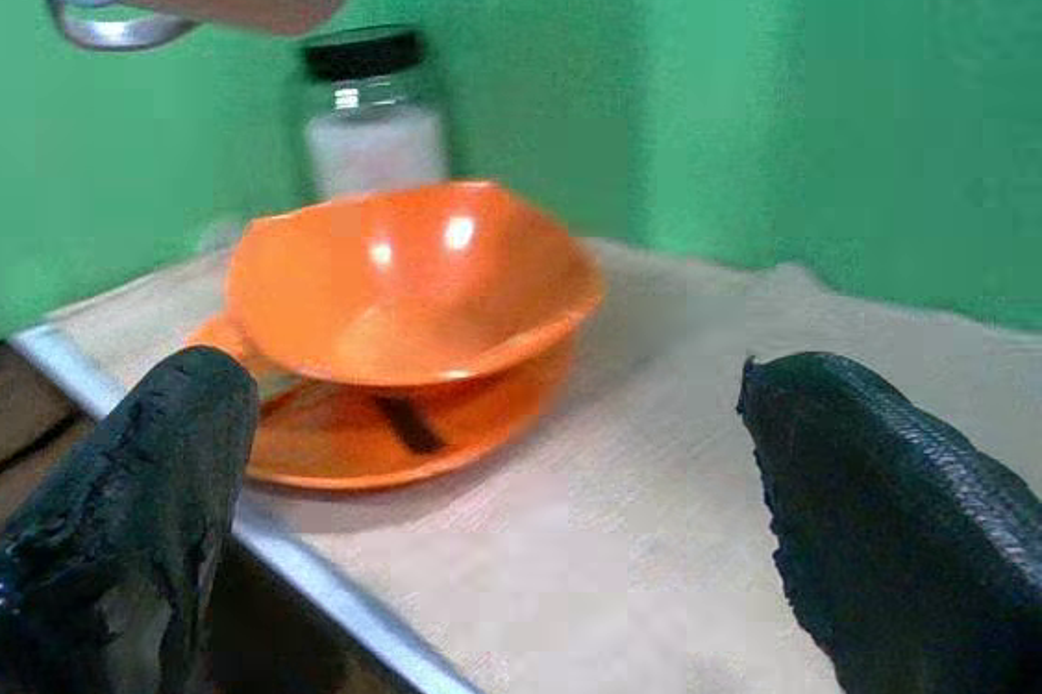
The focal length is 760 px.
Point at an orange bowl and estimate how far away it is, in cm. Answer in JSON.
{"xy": [435, 284], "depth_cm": 44.2}
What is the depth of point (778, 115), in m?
0.410
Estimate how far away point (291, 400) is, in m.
0.390
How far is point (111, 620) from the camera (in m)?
0.062
